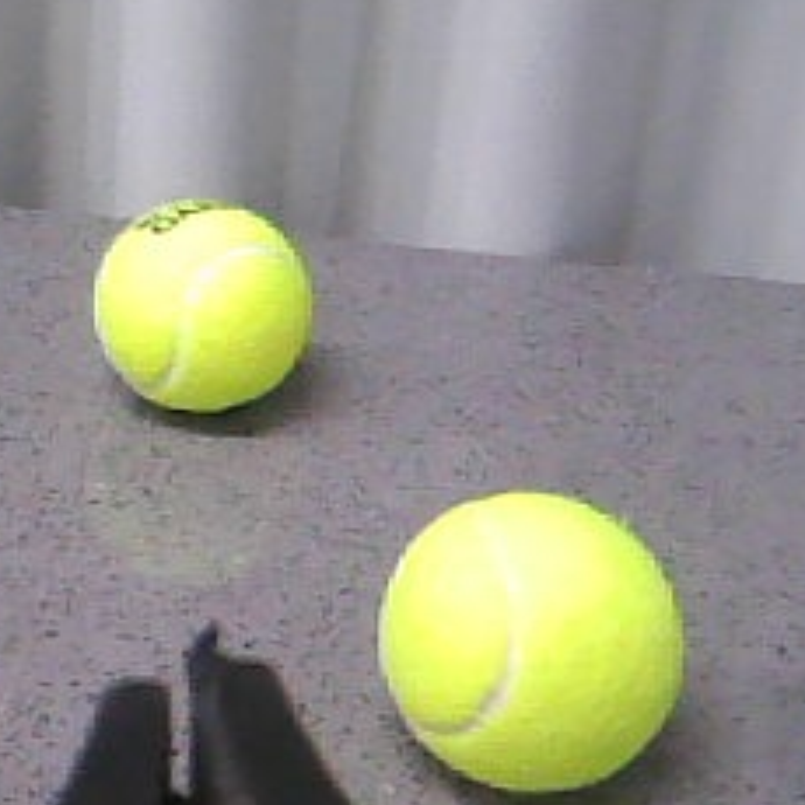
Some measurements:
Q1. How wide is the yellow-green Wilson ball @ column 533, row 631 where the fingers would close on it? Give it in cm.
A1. Edge to edge, the yellow-green Wilson ball @ column 533, row 631 spans 6.5 cm.

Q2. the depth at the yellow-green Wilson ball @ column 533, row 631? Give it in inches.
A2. From the lens, the yellow-green Wilson ball @ column 533, row 631 is about 14.4 in away.

